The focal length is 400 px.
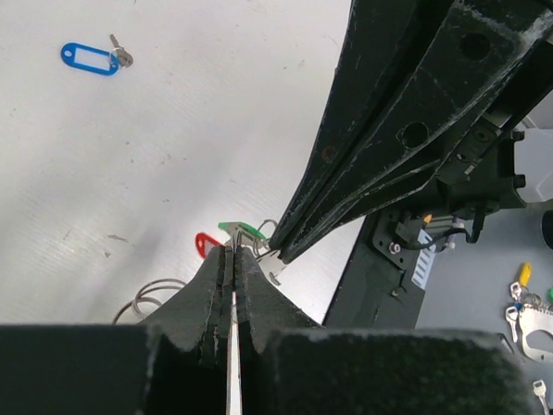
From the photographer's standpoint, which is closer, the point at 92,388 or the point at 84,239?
the point at 92,388

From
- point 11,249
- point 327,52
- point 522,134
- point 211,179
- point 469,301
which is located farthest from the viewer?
point 469,301

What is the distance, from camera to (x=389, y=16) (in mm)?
125

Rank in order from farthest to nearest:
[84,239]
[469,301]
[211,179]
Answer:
[469,301]
[211,179]
[84,239]

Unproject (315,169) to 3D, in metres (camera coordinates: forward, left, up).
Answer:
(0.160, -0.015, 0.015)

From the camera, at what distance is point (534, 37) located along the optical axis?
10.8 centimetres

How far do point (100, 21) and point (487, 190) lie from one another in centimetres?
41.9

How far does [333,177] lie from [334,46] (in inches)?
15.97

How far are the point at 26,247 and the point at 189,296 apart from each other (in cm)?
27.1

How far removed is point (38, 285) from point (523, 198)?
0.458 metres

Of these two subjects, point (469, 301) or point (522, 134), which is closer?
point (522, 134)

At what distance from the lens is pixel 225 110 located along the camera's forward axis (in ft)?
1.360

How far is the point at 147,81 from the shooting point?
1.221 feet

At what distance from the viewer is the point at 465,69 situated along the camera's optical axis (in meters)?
0.118

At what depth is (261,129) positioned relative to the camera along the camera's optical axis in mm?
436

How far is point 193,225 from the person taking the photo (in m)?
0.378

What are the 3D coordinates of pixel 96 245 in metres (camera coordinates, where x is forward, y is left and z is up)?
(0.328, 0.153, -0.032)

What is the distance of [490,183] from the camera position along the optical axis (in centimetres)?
43.1

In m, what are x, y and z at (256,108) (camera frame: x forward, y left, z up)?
(0.435, 0.023, 0.107)

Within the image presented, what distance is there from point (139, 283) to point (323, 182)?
9.52 inches

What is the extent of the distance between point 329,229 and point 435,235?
1.293 ft

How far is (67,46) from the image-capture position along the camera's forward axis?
13.15 inches

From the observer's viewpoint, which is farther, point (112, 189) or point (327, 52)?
point (327, 52)
